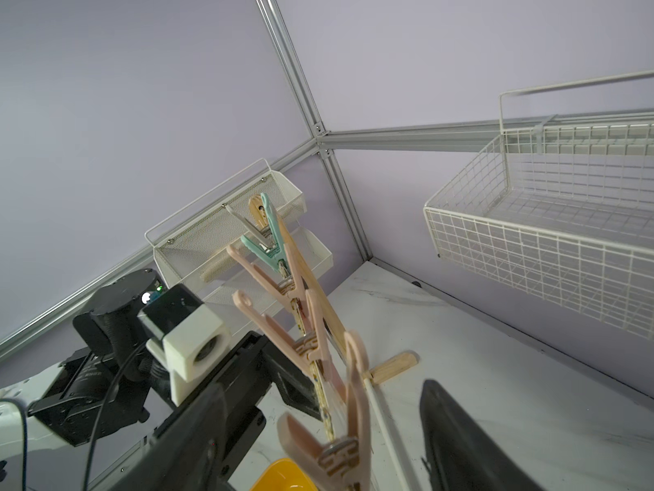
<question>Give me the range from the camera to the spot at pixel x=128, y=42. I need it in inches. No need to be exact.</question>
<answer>roughly 20 inches</answer>
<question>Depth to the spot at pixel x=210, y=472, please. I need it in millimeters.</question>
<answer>roughly 84 millimeters</answer>
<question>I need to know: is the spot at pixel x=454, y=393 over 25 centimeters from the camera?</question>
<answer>yes</answer>
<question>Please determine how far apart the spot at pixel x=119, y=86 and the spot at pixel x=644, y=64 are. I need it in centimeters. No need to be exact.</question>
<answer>roughly 74 centimeters</answer>
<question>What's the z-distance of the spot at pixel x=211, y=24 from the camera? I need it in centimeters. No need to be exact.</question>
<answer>roughly 56 centimeters</answer>
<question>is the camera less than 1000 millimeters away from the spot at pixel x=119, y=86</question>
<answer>yes</answer>
